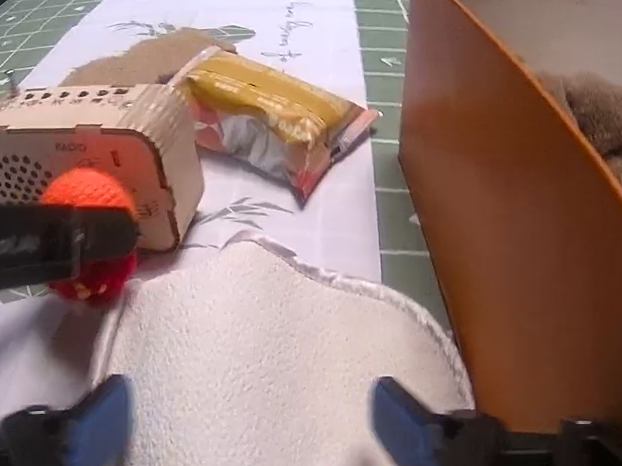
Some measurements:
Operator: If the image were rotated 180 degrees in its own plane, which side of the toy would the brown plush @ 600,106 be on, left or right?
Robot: left
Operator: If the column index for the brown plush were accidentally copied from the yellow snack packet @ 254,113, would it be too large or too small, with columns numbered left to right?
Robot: too small
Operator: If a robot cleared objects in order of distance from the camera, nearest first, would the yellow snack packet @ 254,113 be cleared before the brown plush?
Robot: no
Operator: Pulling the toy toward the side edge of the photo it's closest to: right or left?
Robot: left
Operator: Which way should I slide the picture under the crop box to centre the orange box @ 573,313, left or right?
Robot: left
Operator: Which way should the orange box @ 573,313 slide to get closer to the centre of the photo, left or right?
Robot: left
